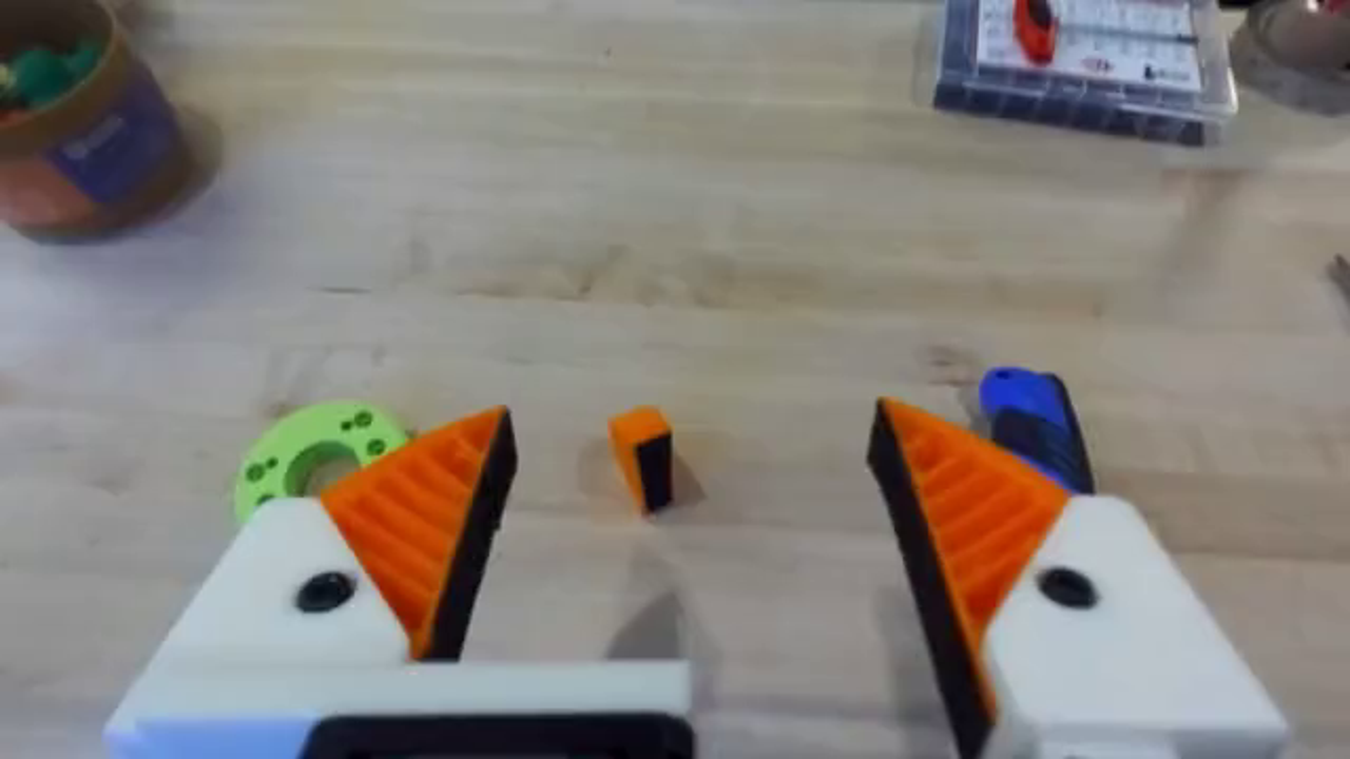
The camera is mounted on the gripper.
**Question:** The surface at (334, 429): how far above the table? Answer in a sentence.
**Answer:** Its height is 20 mm.

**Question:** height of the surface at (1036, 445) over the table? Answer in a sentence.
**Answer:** It's 36 mm up.

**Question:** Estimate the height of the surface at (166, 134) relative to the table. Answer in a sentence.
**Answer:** Its height is 37 mm.

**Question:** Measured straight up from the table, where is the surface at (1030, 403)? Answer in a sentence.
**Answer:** Its height is 35 mm.

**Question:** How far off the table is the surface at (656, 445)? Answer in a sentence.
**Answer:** Its height is 80 mm.

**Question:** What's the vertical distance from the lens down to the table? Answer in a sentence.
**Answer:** It's 391 mm up.

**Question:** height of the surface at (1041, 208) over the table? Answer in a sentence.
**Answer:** Its height is 0 mm.

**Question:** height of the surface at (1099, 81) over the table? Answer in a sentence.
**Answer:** It's 36 mm up.

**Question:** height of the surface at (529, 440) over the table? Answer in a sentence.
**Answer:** It's 0 mm up.

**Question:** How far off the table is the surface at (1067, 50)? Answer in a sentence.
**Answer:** Its height is 40 mm.

